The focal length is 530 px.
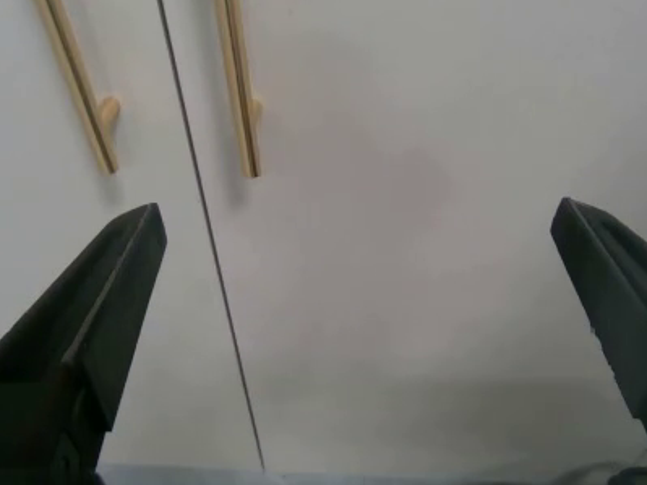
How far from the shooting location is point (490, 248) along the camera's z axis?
33.7cm

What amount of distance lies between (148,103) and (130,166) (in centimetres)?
4.4

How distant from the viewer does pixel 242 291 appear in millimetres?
369

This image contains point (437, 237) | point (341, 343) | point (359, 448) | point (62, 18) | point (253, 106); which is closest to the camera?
point (62, 18)

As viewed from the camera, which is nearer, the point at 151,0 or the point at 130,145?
the point at 151,0

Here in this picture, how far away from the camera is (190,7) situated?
235mm

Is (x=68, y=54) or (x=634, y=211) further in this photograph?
(x=634, y=211)

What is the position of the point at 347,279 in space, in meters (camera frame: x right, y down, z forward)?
(0.017, 0.026, 0.359)

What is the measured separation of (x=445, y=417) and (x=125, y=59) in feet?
1.330

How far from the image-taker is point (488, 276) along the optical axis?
35.5 centimetres

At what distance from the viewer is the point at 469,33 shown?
0.790ft

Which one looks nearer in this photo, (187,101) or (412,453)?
(187,101)

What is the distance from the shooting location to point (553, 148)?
28.4 cm

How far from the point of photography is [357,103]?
267 mm

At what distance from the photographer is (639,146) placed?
11.10 inches

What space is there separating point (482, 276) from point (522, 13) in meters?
0.176

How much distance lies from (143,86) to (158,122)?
0.068 feet

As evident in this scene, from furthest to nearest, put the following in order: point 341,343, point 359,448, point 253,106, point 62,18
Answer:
point 359,448 → point 341,343 → point 253,106 → point 62,18

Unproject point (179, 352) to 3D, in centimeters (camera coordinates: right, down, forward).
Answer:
(-11.7, 9.0, 42.3)

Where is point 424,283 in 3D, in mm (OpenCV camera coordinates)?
(69, 28, 360)

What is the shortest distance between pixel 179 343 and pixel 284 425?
156 mm

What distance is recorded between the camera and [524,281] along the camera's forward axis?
357 mm

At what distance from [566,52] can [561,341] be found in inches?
9.44
